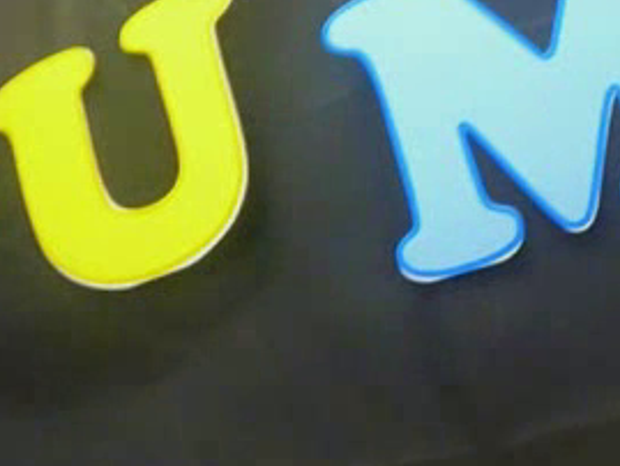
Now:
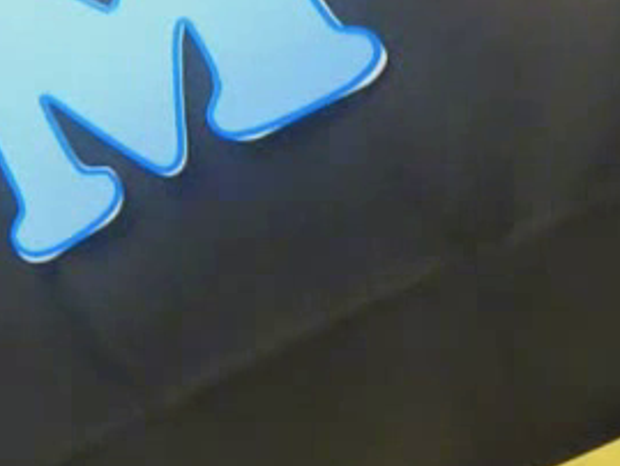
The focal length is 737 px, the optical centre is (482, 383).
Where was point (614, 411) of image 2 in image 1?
out of view
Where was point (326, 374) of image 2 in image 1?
out of view
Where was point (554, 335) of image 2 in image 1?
out of view
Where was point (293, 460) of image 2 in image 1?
out of view
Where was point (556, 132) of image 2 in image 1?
out of view
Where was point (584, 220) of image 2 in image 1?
out of view
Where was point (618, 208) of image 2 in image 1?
out of view
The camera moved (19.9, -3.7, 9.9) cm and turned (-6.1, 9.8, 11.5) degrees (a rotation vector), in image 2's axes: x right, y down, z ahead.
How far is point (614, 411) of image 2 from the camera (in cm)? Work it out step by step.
Same point in image 1: out of view, so can't triangulate
Depth by eye: about 58.2 cm
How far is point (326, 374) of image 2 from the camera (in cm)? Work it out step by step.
Same point in image 1: out of view, so can't triangulate
Depth by eye: about 55.8 cm
